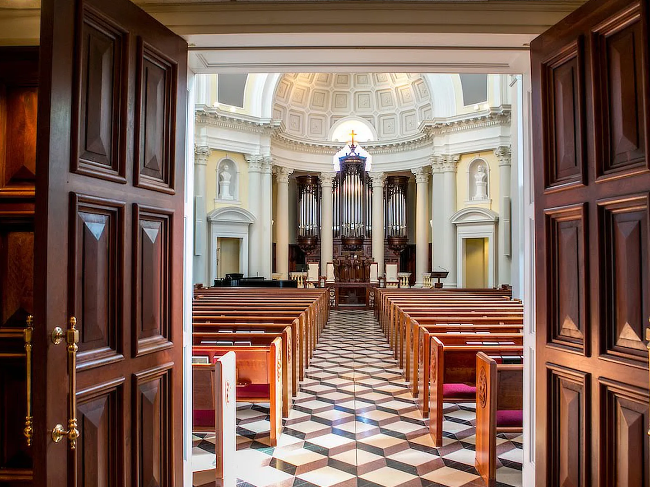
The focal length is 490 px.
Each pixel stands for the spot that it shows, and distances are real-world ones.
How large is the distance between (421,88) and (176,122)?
54.6ft

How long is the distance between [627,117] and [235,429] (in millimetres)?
3170

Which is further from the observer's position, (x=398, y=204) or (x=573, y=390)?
(x=398, y=204)

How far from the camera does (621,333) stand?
1948mm

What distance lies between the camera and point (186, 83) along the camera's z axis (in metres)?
2.71

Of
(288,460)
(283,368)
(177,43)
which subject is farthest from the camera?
(283,368)

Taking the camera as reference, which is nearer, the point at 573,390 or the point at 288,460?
the point at 573,390

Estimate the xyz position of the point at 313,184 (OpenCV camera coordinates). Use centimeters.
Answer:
(-40, -228, 1881)

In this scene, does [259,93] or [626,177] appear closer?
[626,177]

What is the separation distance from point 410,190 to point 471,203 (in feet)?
16.7

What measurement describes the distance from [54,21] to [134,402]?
1.54 m

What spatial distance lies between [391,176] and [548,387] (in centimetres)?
1675

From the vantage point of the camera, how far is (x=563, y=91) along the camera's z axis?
2317 mm

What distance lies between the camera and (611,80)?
79.7 inches

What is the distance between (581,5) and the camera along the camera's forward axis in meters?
2.39

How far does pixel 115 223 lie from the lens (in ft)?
6.93

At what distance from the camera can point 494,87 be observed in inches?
579

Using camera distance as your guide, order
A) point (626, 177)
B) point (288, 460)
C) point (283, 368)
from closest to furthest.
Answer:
1. point (626, 177)
2. point (288, 460)
3. point (283, 368)

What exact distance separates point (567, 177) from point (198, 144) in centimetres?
1397

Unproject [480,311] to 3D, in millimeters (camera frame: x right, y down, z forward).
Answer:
(2028, 888, 6231)

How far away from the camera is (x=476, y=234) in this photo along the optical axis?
15.2m

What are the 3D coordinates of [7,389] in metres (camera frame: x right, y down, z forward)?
(-1.69, 0.78, 2.69)

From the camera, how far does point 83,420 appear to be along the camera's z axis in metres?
1.93
